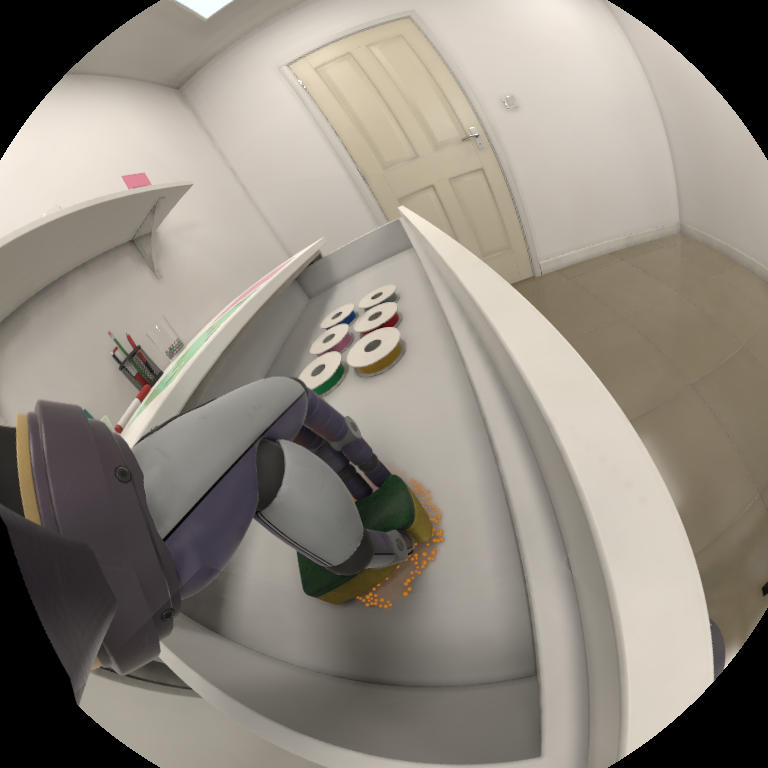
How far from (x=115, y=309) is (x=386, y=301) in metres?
0.742

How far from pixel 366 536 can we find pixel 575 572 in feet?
0.263

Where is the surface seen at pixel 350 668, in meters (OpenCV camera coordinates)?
(-0.022, 0.191, 0.105)

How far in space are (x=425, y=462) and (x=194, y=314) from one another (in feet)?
3.007

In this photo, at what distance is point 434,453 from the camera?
0.700ft

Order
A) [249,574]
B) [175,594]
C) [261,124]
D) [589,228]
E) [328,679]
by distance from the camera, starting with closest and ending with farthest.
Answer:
[175,594], [328,679], [249,574], [261,124], [589,228]

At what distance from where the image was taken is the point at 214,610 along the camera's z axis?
6.71 inches

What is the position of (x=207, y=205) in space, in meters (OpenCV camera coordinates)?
(-0.840, -0.849, 0.877)

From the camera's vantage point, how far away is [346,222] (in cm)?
139.3

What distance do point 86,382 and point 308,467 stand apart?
720mm

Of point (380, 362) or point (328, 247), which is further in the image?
point (328, 247)

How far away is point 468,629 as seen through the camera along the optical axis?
104mm

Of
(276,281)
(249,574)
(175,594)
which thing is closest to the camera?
(175,594)

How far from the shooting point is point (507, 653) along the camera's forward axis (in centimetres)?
8.2

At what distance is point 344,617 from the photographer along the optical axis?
139 mm

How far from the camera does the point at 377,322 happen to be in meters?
0.398

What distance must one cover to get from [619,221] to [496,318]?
235.1 centimetres

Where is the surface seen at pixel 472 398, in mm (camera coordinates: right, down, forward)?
(81, 13, 235)

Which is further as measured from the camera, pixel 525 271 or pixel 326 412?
pixel 525 271

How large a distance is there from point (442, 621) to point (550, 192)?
2.006 meters

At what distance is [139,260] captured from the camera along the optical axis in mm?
533

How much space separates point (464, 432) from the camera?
0.700 feet

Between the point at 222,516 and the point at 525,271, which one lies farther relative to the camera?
the point at 525,271
